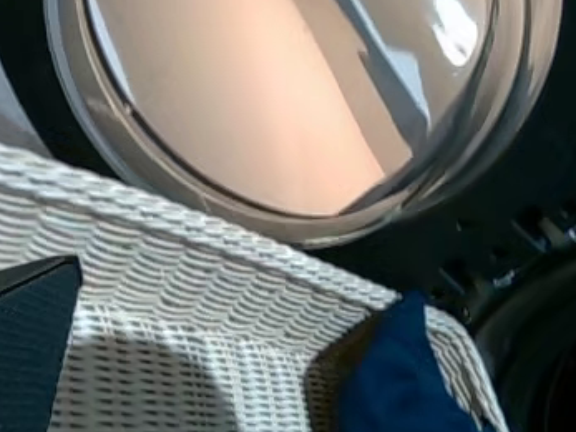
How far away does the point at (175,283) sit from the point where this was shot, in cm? Estimated at 32.6 centimetres.
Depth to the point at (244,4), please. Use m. It's 0.329 metres away.
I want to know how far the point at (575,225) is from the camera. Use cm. Maybe 40.7 centimetres.
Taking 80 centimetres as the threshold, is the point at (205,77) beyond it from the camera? No.
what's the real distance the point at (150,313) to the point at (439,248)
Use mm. About 202 millimetres.
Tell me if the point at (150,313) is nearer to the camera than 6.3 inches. No.
